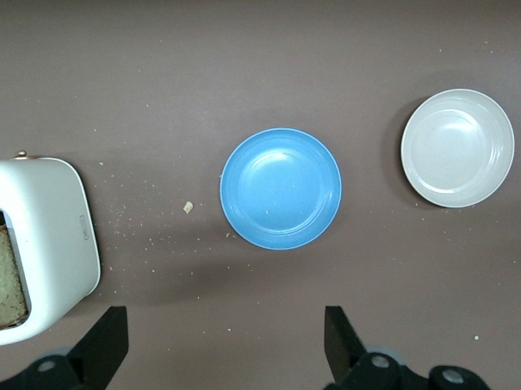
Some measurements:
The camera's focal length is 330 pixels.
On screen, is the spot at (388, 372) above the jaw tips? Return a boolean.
False.
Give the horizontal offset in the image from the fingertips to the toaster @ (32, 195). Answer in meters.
Roughly 0.250m to the left for the toaster @ (32, 195).
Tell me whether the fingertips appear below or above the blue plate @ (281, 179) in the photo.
The fingertips appear below the blue plate @ (281, 179) in the photo.
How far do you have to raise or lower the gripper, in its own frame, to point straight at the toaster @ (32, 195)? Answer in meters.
For the arm to point straight at the toaster @ (32, 195), its up/down shift in the gripper's own frame is 0.031m up.
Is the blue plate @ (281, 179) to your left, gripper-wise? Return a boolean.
false
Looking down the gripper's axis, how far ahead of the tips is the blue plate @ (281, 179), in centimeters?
The blue plate @ (281, 179): 39.5cm.
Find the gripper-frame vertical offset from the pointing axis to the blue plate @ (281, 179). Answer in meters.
The up/down move of the end effector in its own frame that lines it up with the blue plate @ (281, 179) is 0.040m up.
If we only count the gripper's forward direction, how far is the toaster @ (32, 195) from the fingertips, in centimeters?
23.7cm more.
